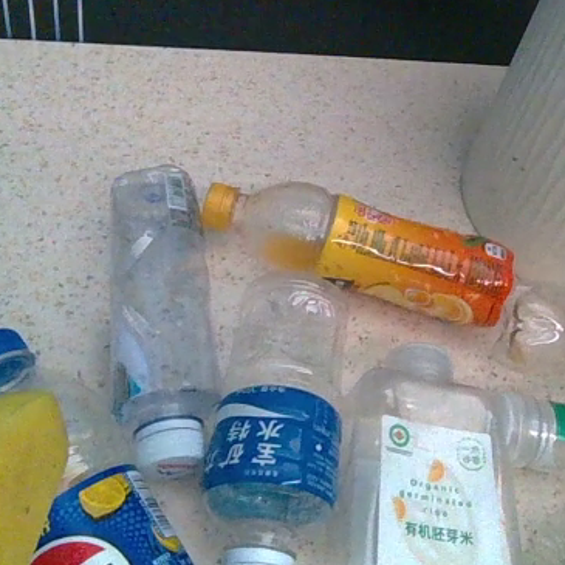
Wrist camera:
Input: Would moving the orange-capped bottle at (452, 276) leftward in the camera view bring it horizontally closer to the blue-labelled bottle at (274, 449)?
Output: yes
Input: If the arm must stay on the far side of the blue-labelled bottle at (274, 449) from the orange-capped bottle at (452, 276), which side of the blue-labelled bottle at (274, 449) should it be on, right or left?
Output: left
